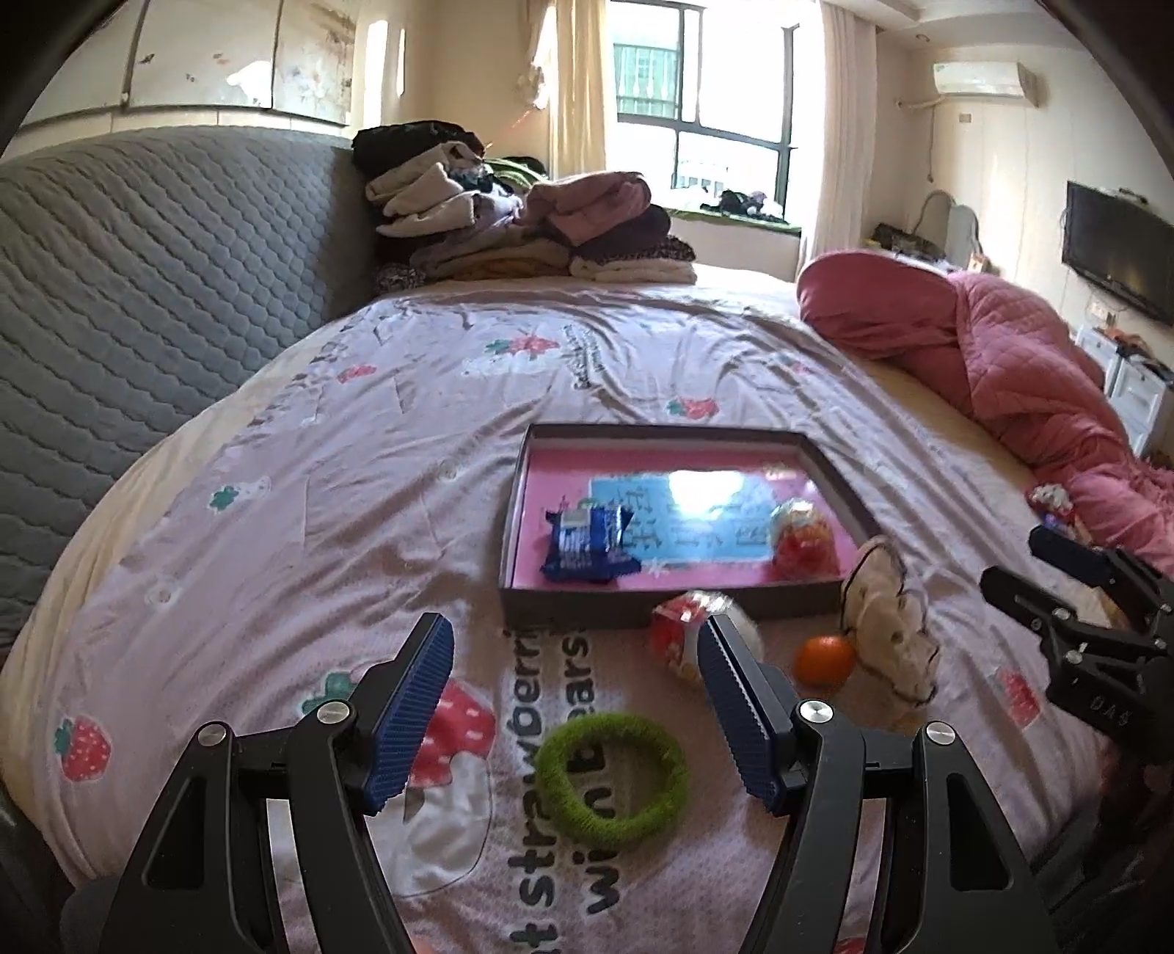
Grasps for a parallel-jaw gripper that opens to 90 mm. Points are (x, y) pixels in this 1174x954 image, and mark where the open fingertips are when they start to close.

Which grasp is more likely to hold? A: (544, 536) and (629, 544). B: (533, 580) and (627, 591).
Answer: A

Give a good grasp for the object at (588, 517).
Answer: [[538, 544], [633, 549]]

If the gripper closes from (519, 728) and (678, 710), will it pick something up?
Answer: No

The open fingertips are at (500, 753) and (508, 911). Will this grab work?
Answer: No

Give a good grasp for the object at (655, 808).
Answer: [[525, 759], [693, 802]]

